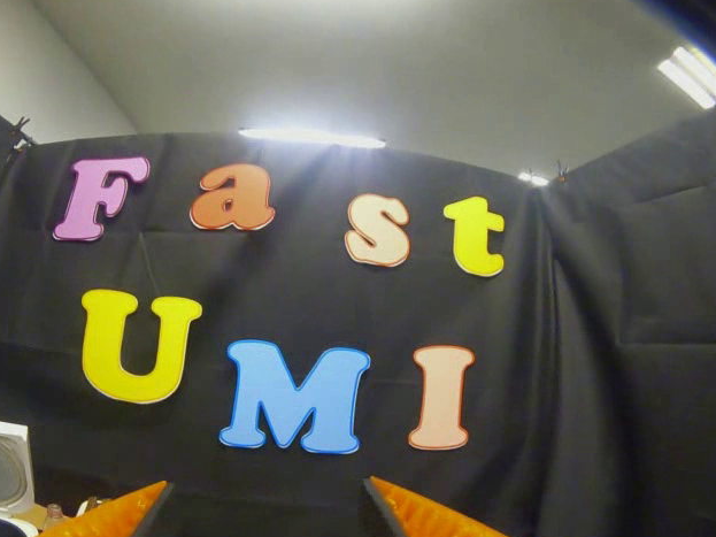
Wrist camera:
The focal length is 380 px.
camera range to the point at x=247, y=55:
207.6 cm
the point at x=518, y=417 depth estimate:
85.0 cm
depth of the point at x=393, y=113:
268.6 cm
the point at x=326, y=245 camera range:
96.3 cm
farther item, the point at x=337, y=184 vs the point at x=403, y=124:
The point at x=403, y=124
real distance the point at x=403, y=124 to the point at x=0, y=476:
322.2 cm
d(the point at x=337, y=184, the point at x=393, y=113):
202.6 cm
